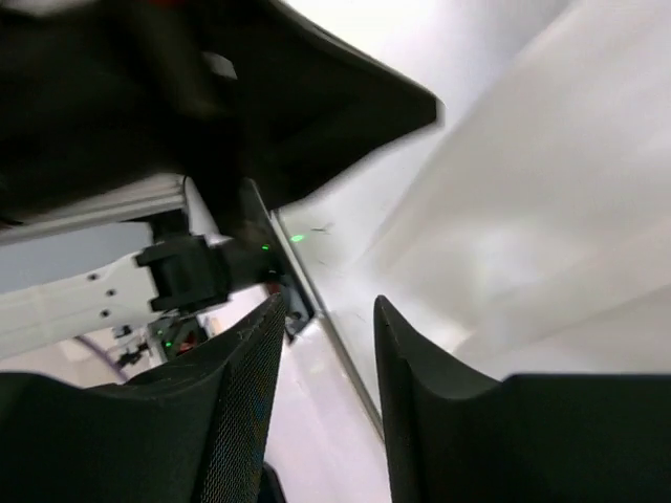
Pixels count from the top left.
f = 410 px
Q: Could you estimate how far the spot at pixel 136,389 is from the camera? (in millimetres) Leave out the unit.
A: 64
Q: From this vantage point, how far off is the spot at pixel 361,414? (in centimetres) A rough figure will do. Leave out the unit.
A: 42
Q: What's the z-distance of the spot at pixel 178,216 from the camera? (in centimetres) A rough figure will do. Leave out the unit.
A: 73
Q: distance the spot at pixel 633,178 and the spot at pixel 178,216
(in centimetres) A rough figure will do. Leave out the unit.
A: 70
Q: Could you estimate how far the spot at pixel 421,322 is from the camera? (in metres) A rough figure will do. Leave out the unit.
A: 0.31
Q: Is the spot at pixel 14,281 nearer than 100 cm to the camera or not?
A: yes
